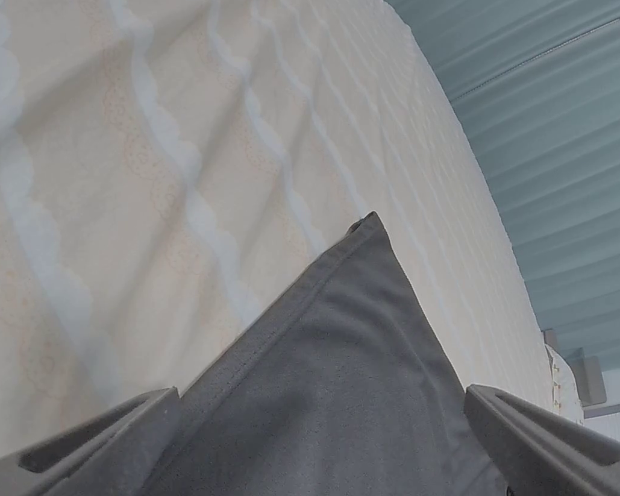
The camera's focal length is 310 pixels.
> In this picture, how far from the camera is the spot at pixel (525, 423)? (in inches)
I'd say 2.4 inches.
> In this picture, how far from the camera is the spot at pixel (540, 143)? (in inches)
I'd say 45.1 inches.
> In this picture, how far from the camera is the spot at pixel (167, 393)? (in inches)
I'd say 3.6 inches.
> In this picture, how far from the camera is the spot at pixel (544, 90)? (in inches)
I'd say 41.5 inches.
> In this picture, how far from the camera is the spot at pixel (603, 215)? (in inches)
I'd say 42.5 inches.
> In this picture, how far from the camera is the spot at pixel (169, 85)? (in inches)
I'd say 6.2 inches.
